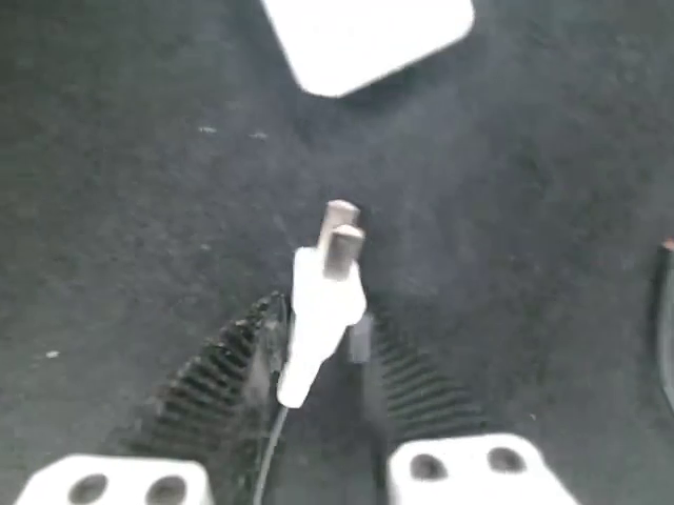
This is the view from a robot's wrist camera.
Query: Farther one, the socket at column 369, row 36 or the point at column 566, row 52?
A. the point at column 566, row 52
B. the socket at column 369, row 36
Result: A. the point at column 566, row 52
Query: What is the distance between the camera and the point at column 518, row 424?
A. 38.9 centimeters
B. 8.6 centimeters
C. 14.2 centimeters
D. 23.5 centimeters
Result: C. 14.2 centimeters
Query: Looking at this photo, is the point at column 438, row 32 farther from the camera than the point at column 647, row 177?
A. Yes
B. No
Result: B. No
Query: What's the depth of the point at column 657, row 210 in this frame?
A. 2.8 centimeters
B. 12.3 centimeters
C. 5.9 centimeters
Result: B. 12.3 centimeters
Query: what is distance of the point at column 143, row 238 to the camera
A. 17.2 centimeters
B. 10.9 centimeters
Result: B. 10.9 centimeters
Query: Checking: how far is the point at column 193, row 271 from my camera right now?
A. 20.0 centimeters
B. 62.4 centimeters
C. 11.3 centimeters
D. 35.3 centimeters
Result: C. 11.3 centimeters
